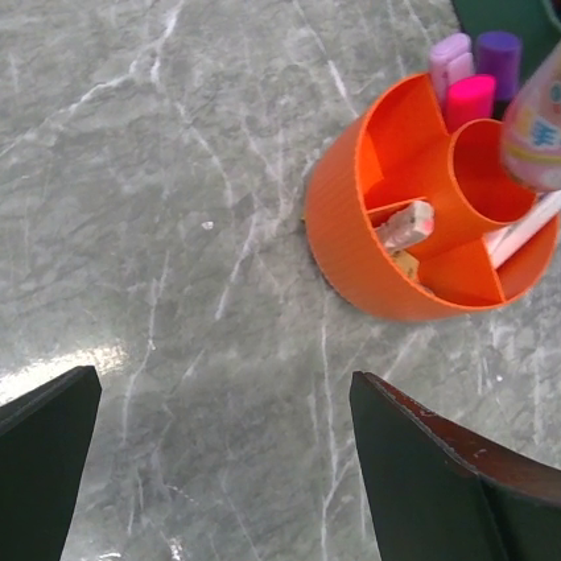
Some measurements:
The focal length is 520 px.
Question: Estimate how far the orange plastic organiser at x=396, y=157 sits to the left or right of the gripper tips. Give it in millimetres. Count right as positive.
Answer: 106

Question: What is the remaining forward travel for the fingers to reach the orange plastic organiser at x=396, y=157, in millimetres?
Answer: 227

